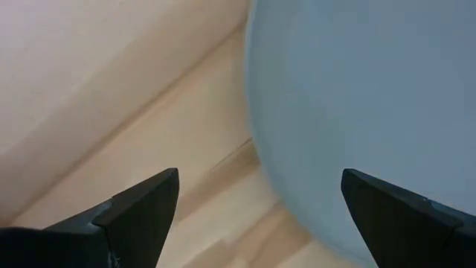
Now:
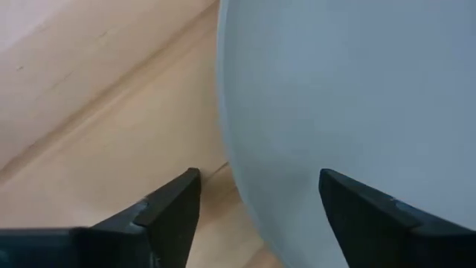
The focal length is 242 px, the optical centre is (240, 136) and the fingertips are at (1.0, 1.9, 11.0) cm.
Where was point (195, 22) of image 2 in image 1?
[230, 37]
